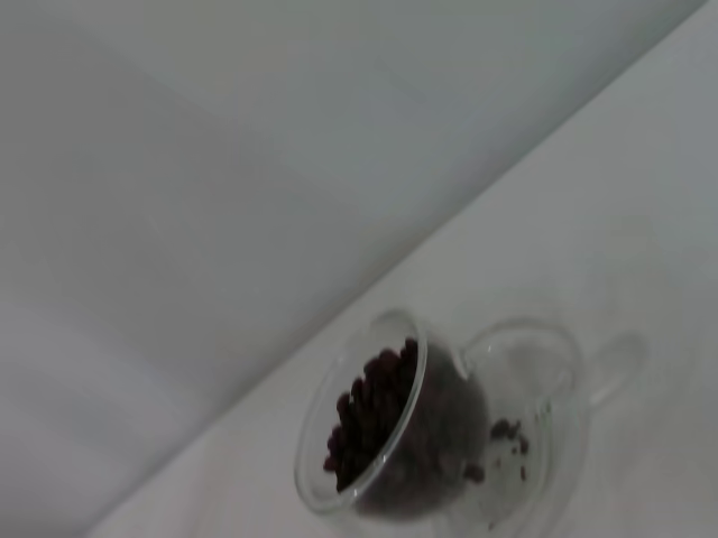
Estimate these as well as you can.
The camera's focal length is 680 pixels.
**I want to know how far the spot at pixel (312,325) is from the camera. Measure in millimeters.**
601 millimeters

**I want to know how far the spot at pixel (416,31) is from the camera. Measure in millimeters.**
426 millimeters

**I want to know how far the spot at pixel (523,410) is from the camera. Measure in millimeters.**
340 millimeters

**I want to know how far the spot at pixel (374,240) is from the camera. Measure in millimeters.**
537 millimeters

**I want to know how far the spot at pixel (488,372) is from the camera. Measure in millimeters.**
375 millimeters

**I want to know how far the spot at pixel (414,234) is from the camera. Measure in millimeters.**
534 millimeters

